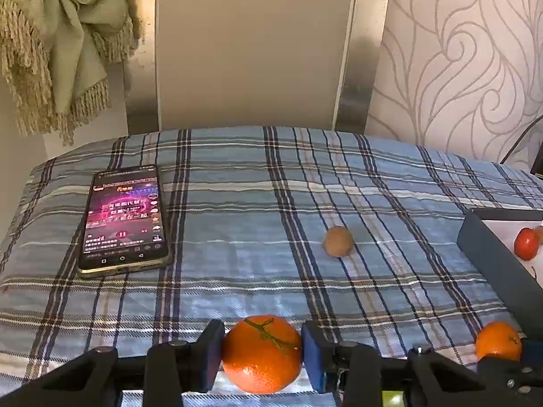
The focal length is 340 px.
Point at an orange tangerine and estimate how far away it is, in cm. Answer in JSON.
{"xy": [262, 354], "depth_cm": 13.0}
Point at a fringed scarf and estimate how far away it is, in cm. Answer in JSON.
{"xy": [54, 37], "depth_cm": 26.4}
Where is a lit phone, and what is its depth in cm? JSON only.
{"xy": [124, 220], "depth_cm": 27.5}
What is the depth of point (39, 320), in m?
0.194
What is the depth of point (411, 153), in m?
0.433
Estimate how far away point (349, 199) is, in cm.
34.5
